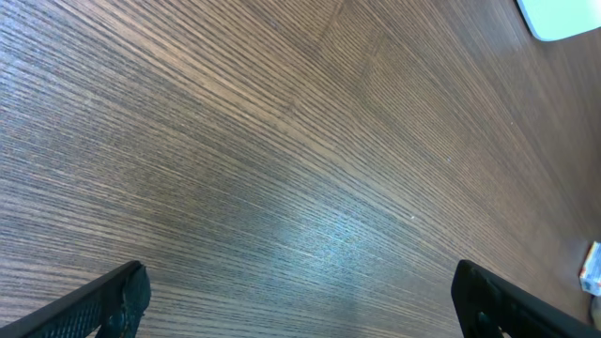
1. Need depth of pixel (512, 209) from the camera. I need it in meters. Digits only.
0.330
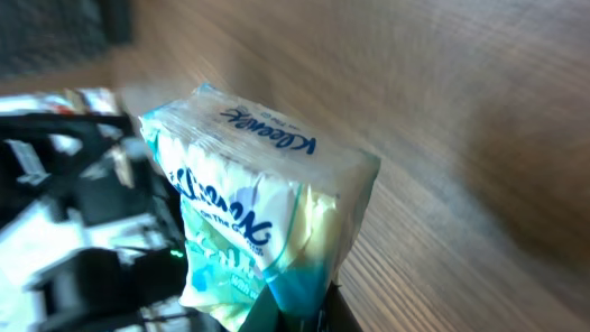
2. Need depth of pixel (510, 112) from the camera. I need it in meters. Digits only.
0.103
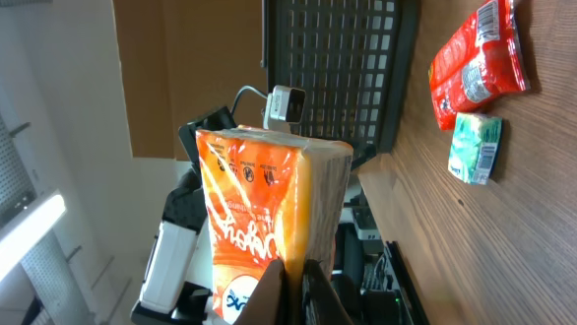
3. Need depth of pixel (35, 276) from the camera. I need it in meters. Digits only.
2.895
